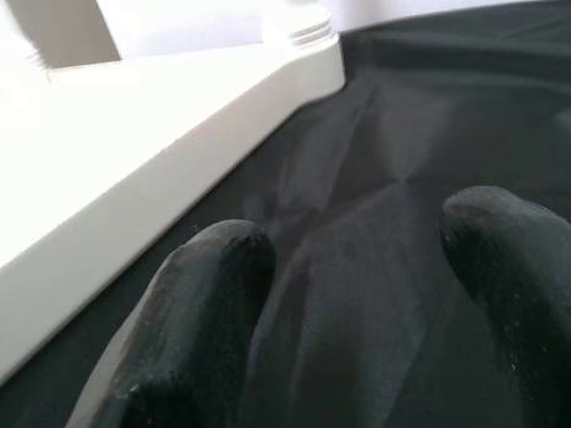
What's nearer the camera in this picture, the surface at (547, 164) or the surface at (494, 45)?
the surface at (547, 164)
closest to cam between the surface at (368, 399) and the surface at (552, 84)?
the surface at (368, 399)
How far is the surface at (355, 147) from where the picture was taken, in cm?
26.0 cm
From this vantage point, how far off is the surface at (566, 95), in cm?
25.9 cm
